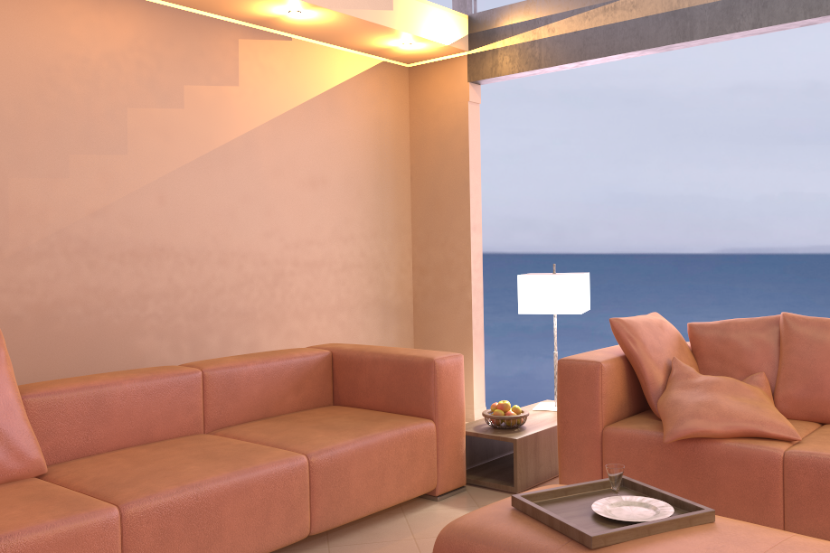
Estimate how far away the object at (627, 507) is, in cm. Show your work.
Edges: (591, 506), (674, 511)
Real span ≈ 24.7 cm
Span in pixels = √((674 − 591)² + (511 − 506)²) = 83 px
Focal length ≈ 800 px
Depth = focal length × real span ÷ span in pixels = 800 × 24.7 ÷ 83 = 238.1 cm
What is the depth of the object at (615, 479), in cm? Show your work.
Edges: (615, 463), (615, 492)
Real span ≈ 9.4 cm
Span in pixels = 492 − 463 = 29 px
Depth = focal length × real span ÷ span in pixels = 800 × 9.4 ÷ 29 = 259.3 cm
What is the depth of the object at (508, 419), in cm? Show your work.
Edges: (481, 414), (528, 416)
Real span ≈ 23.2 cm
Span in pixels = √((528 − 481)² + (416 − 414)²) = 47 px
Depth = focal length × real span ÷ span in pixels = 800 × 23.2 ÷ 47 = 394.9 cm
